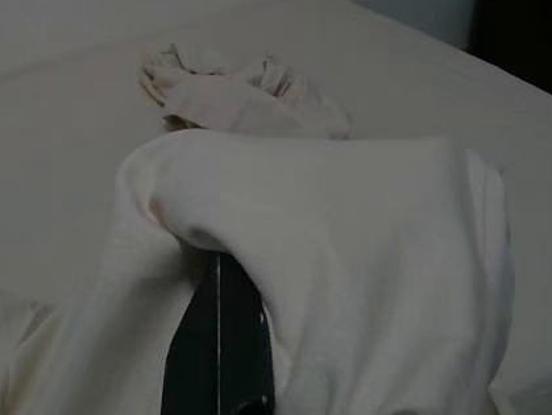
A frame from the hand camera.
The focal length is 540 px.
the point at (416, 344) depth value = 83 millimetres
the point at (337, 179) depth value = 111 millimetres
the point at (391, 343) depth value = 82 millimetres
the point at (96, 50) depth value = 976 millimetres
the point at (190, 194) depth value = 107 millimetres
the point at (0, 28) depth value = 870 millimetres
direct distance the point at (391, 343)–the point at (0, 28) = 990 millimetres
